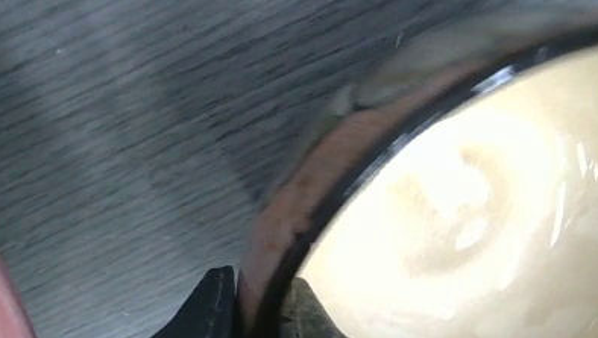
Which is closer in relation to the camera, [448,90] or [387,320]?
[448,90]

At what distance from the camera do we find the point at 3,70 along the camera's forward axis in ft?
0.478

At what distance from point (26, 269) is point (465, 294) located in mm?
120

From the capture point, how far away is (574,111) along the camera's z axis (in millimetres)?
154

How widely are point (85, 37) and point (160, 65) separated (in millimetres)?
18

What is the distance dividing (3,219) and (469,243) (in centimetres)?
12.3

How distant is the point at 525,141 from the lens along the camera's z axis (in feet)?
0.542

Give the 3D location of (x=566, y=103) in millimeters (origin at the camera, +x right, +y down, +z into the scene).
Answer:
(61, -15, 153)

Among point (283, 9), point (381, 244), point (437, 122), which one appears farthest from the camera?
point (381, 244)

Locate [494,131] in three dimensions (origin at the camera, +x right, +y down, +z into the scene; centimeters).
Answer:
(4.8, -0.9, 16.5)

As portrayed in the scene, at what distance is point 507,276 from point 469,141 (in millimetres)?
42

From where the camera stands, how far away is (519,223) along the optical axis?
0.178m

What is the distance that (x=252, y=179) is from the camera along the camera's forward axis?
0.173m

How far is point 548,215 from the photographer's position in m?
0.175

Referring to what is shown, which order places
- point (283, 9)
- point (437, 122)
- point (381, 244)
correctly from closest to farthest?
point (437, 122), point (283, 9), point (381, 244)

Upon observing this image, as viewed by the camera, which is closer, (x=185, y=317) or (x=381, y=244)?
(x=185, y=317)

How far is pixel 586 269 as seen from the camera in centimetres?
17.5

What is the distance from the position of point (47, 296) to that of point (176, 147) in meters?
0.055

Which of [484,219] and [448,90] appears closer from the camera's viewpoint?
[448,90]

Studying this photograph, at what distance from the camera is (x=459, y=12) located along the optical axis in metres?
0.170

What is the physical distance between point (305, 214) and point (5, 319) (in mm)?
53

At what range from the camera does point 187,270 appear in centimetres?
18.0

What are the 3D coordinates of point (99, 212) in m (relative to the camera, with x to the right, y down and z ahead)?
(-0.051, 0.011, 0.166)
